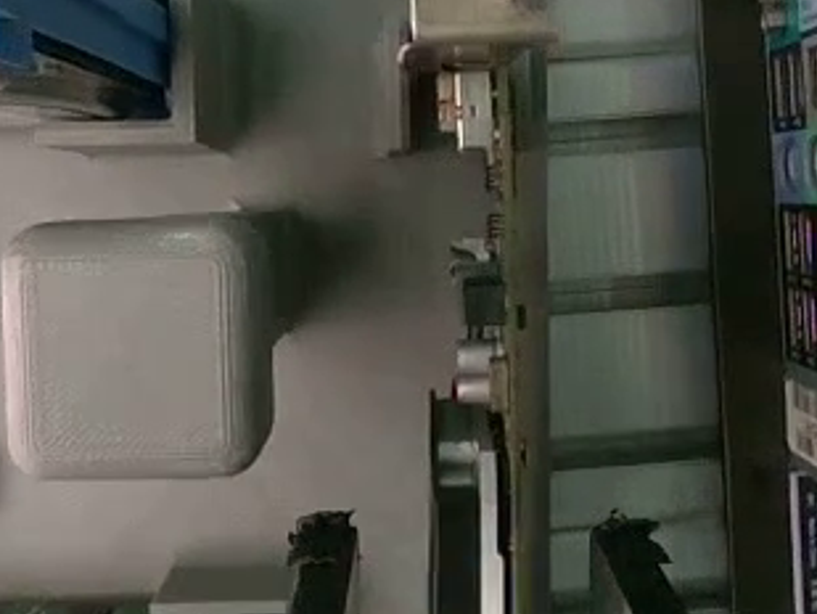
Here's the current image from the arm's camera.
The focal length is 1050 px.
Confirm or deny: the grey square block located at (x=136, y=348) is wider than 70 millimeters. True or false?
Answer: false
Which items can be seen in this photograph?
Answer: The photograph shows a pale rounded block, a circuit board seen edge-on, a blue object in a pale holder, two dark gripper fingers, and a row of colourful printed items behind a dark bar.
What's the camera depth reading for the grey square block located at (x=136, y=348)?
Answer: 115 millimeters
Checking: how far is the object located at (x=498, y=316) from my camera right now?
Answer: 183 millimeters
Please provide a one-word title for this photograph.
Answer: Electronics
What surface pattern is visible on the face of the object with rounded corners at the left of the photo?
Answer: It shows fine lines forming nested square outlines.
